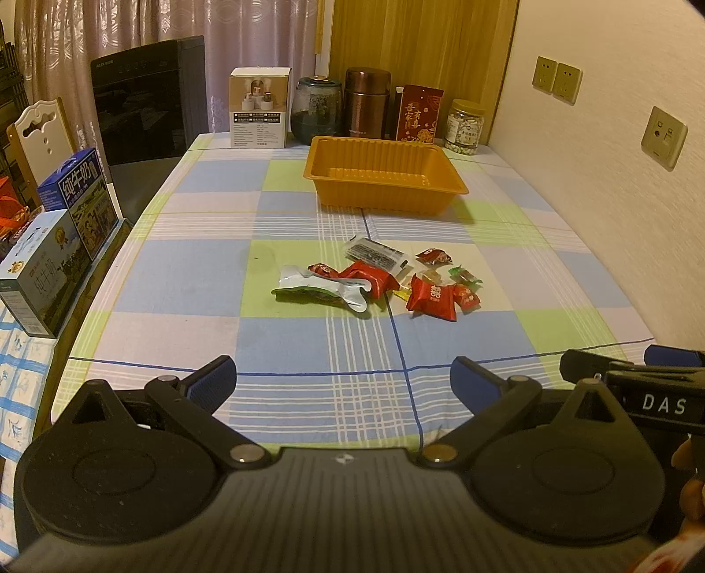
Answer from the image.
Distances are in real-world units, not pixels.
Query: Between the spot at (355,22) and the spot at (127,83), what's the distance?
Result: 67.0 centimeters.
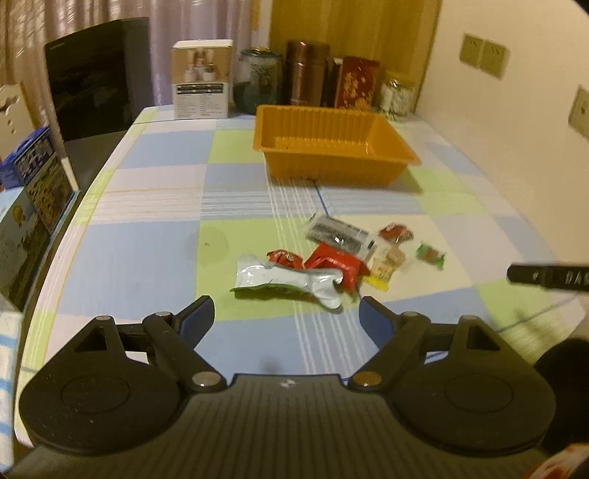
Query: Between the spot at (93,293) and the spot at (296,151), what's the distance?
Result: 32.7 centimeters.
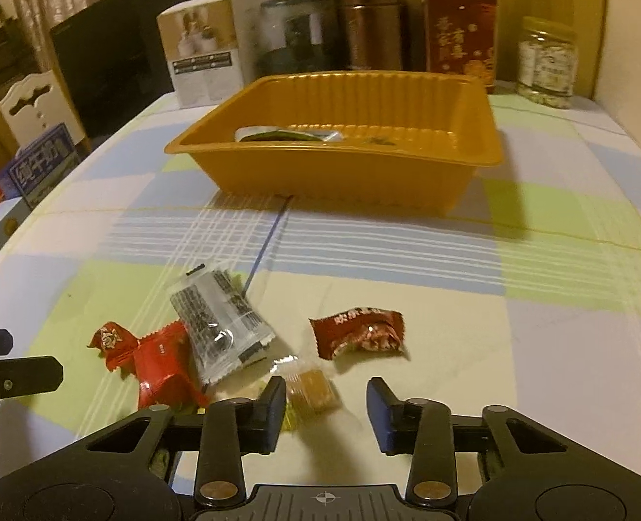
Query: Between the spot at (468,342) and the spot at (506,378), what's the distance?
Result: 3.1 centimeters.
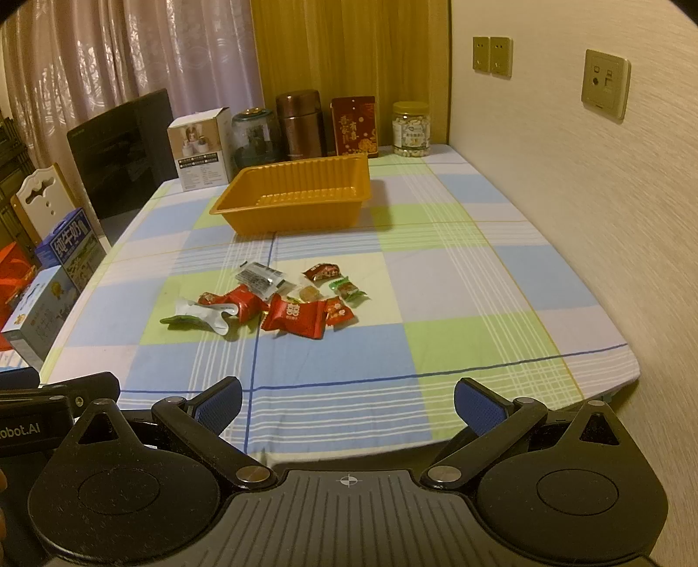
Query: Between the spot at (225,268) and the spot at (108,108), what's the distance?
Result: 167.1 centimeters.
